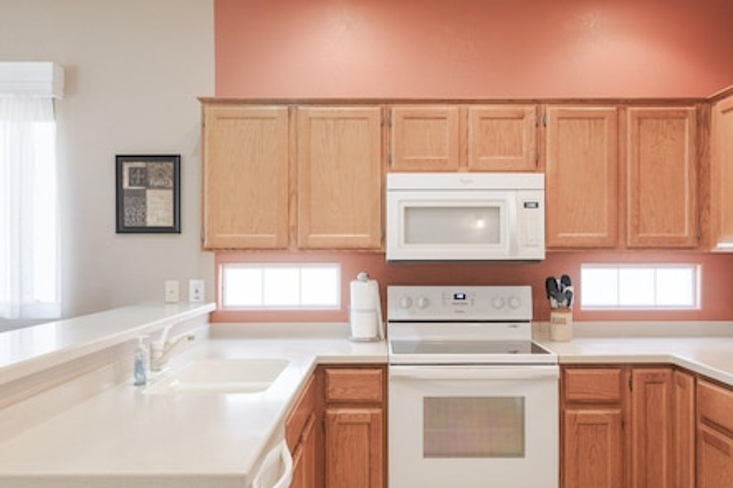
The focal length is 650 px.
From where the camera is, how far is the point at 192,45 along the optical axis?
345cm

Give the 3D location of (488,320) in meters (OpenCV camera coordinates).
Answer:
(0.63, 0.39, 3.37)

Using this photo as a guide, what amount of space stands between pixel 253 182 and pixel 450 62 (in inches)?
49.1

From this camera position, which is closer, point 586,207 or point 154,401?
point 154,401

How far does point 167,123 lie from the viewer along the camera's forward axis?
344cm

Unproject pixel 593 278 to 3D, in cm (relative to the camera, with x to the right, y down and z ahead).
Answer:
(122, 19, 356)

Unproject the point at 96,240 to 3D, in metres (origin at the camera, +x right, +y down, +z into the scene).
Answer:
(-1.43, -0.02, 3.42)

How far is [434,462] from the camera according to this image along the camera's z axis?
2835mm

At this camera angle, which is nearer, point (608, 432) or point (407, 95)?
point (608, 432)

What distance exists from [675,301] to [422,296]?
4.61ft

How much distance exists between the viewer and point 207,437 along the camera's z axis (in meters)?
1.52

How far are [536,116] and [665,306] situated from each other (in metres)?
1.29

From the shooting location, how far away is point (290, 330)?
3.45m

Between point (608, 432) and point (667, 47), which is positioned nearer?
point (608, 432)

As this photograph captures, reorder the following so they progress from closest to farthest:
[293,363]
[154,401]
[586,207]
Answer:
[154,401] < [293,363] < [586,207]

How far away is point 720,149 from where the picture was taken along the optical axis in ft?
10.2

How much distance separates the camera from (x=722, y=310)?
3524 mm

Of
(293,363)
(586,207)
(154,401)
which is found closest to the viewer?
(154,401)

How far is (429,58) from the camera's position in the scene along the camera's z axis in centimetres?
349

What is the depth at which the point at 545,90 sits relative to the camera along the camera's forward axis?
3487mm

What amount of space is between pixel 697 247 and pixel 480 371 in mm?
1273

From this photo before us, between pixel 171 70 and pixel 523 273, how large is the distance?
2.16 m

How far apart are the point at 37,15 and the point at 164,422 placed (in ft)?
8.89
